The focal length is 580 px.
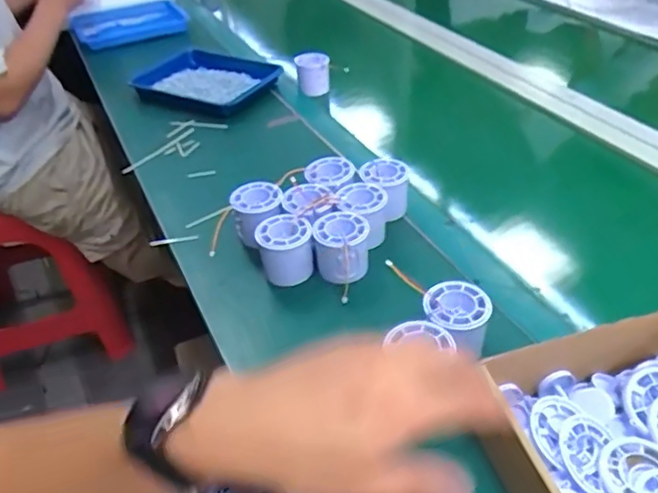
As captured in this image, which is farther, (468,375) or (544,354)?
(544,354)

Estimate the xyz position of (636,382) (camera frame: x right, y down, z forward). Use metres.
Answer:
(0.237, 0.105, 0.439)

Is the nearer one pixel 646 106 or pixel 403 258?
pixel 403 258

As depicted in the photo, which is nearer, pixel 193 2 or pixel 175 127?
pixel 175 127

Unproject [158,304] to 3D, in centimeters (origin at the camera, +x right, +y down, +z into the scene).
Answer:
(-39.5, 13.6, 135.0)

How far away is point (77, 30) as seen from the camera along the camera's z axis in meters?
1.111

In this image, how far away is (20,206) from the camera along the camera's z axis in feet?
3.662

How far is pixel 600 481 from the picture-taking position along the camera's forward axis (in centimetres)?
39.7

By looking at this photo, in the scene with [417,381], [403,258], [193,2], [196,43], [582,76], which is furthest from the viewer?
[193,2]

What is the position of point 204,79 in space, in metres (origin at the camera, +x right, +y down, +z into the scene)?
(-0.206, -0.278, 0.961)

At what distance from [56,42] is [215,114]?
1.489 ft

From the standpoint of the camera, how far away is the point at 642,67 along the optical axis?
1.197 metres

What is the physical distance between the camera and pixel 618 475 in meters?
0.399

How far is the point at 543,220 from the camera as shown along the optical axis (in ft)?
7.155

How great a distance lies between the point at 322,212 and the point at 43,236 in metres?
0.809

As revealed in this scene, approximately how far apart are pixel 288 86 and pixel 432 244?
1.414ft

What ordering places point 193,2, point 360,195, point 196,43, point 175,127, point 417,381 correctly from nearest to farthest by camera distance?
1. point 417,381
2. point 360,195
3. point 175,127
4. point 196,43
5. point 193,2

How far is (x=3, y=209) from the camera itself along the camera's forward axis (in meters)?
1.127

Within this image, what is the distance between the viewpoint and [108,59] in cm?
109.7

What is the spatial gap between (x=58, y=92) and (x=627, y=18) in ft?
3.782

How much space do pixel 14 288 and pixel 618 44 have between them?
5.174 feet

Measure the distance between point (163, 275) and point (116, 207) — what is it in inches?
8.00

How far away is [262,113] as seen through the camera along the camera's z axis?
0.843m
